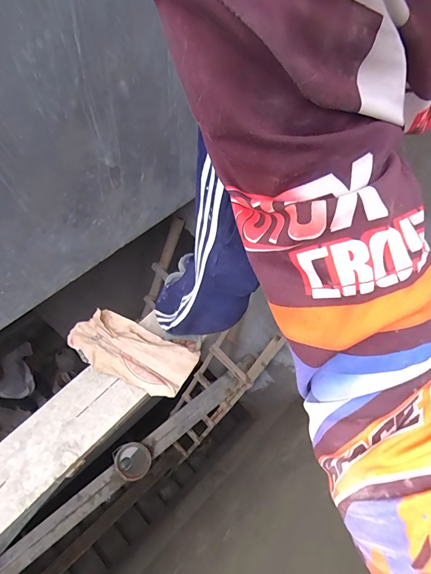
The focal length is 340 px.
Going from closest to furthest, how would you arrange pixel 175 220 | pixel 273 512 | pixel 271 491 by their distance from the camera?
pixel 273 512 < pixel 271 491 < pixel 175 220

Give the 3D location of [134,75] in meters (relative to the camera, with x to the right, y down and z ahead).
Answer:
(-0.204, -0.534, 0.863)

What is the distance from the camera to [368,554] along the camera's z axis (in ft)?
0.57

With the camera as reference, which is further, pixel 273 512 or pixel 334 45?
pixel 273 512

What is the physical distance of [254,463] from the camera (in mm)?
2027

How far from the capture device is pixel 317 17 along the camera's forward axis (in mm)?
123

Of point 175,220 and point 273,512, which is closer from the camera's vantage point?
point 273,512

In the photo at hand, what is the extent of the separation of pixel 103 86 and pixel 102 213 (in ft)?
1.35

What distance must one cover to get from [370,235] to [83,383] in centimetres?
112.1

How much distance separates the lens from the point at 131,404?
1.08 metres

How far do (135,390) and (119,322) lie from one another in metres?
0.23

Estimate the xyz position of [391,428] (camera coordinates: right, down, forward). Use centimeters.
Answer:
(9.0, 7.2, 17.5)

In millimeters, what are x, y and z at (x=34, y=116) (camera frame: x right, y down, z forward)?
(-402, -378, 758)

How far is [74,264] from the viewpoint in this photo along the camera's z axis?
1.22 m

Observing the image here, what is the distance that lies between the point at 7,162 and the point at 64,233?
30.5 cm

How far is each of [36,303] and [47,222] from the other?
1.232ft

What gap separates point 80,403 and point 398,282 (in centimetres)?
111.2

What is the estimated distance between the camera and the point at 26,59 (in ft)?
2.19

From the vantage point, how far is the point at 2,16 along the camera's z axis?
2.005ft

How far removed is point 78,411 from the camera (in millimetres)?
1063

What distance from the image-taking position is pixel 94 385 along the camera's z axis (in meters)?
1.10

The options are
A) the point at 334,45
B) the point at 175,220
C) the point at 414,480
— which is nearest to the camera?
the point at 334,45

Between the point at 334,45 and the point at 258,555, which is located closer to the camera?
the point at 334,45
